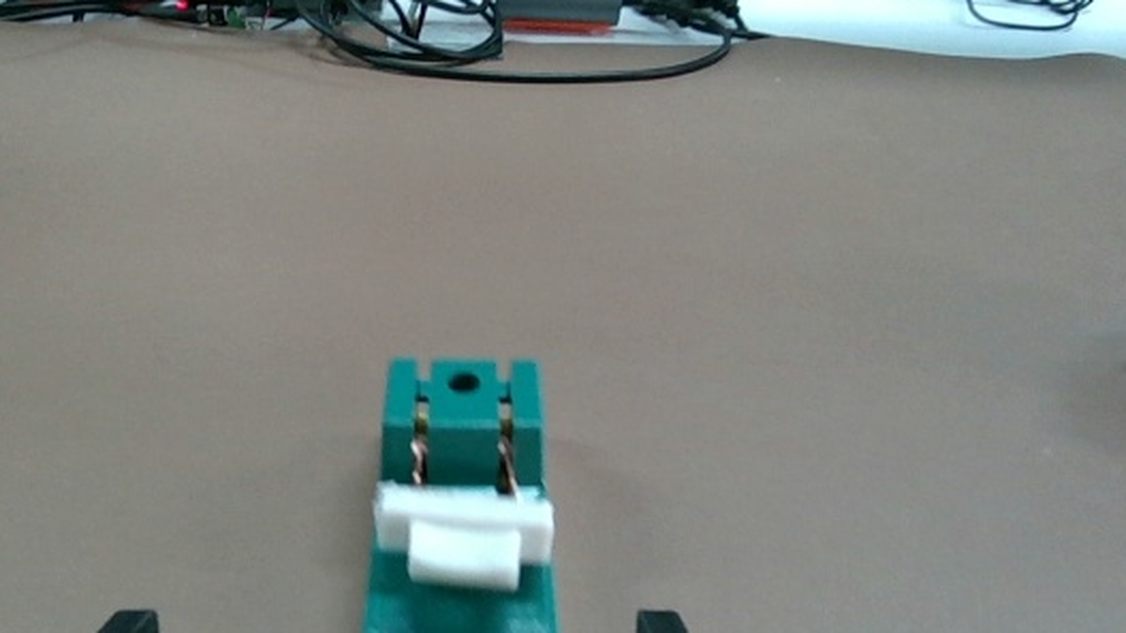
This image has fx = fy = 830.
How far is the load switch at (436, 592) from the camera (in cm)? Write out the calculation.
Physical size ≈ 4.3 cm
Endpoints: (366, 592), (556, 592)
Apparent size = 556 - 366 = 190 px
Depth = focal length * physical size / apparent size = 830 * 4.3 / 190 = 18.8 cm
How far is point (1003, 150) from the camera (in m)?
0.457
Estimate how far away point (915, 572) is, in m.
0.231
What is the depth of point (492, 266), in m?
0.351
